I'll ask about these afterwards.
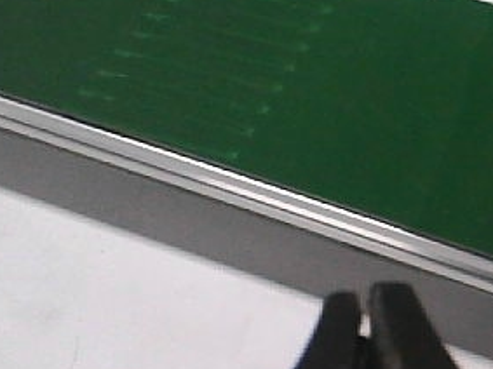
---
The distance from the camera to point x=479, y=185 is 13.3 inches.
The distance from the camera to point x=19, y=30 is 16.2 inches.
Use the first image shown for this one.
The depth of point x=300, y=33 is 15.8 inches.
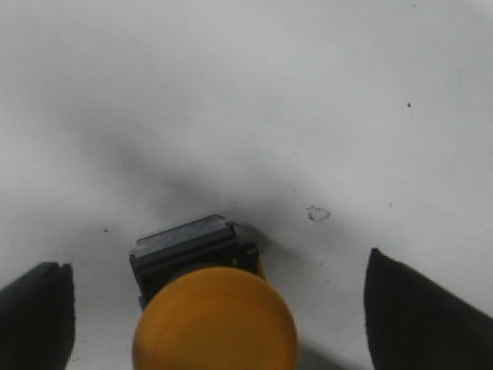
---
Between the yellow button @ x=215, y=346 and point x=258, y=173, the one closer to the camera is the yellow button @ x=215, y=346.
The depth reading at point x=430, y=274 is 8.1 inches.
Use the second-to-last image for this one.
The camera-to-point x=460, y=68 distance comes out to 15.0 inches.
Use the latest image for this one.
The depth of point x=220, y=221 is 6.7 inches.
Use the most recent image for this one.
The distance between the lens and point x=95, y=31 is 6.6 inches.
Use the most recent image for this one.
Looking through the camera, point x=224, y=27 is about 6.9 inches away.
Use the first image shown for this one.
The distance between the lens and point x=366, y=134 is 14.1 inches.
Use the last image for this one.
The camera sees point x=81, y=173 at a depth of 6.7 inches.
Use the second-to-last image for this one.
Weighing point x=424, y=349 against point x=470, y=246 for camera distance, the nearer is point x=424, y=349.
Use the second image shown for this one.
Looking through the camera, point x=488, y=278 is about 8.3 inches away.
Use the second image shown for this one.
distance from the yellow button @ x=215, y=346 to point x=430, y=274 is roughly 5.0 inches
